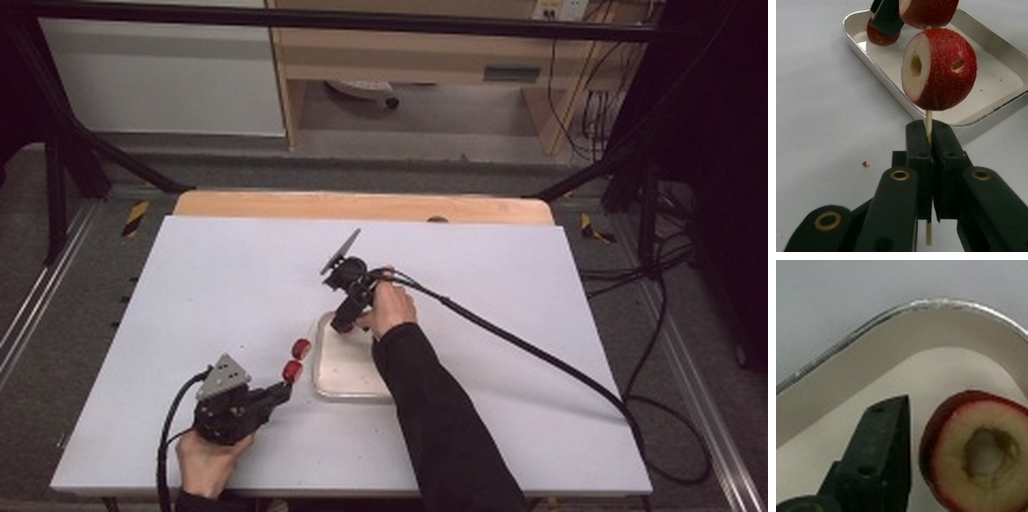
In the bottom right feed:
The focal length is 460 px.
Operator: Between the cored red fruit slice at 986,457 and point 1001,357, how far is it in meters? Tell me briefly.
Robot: roughly 0.026 meters
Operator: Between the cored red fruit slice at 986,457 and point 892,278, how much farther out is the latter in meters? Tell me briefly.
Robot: 0.023 meters more distance.
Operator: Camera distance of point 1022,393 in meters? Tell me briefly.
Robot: 0.117 meters, roughly.
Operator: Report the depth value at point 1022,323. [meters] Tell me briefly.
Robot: Somewhere near 0.123 meters.
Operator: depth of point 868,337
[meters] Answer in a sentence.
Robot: I'd estimate 0.130 meters.
